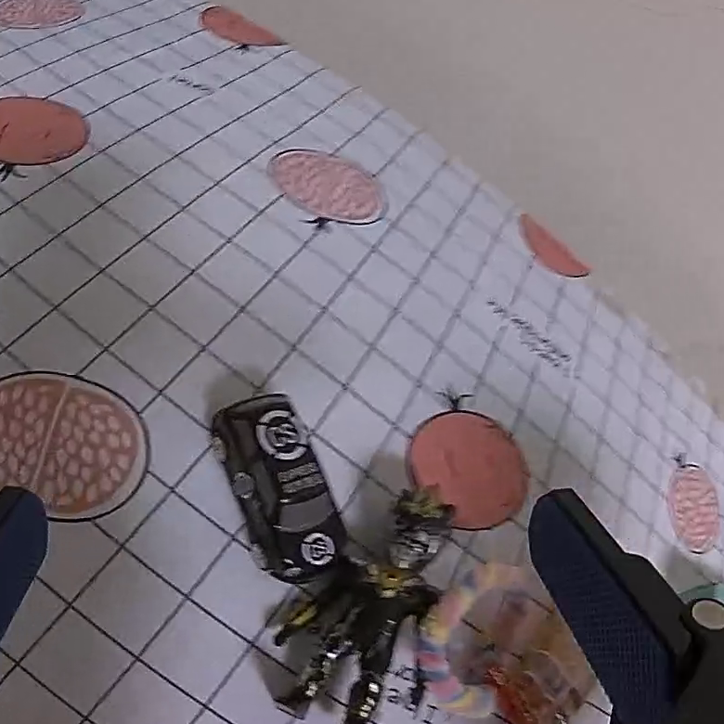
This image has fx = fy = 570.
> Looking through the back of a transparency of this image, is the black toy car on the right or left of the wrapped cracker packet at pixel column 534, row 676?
right
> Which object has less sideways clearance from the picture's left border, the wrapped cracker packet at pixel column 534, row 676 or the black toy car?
the black toy car
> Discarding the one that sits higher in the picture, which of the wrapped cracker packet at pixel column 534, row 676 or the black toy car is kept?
the wrapped cracker packet
